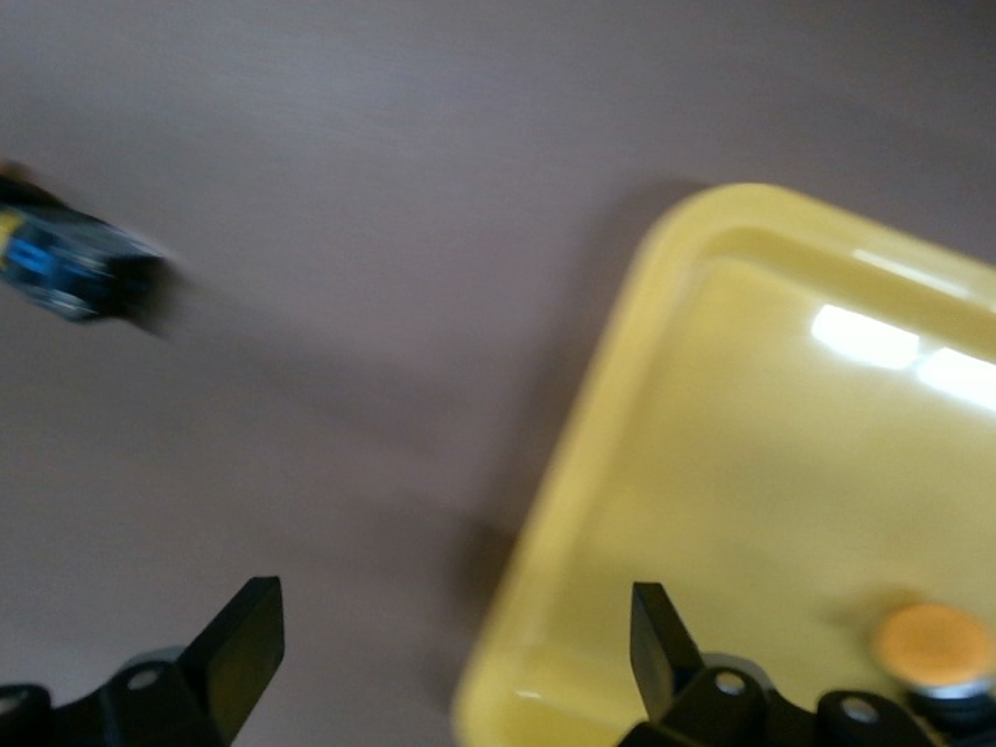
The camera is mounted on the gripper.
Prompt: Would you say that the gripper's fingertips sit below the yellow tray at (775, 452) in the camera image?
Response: Yes.

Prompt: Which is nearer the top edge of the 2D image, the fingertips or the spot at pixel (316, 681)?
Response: The fingertips.

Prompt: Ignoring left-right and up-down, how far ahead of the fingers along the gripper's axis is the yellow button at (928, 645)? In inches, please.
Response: About 3in.

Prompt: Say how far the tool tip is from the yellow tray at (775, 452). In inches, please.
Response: About 6in.

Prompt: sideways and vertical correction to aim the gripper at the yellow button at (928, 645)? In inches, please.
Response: 7in right and 2in down.

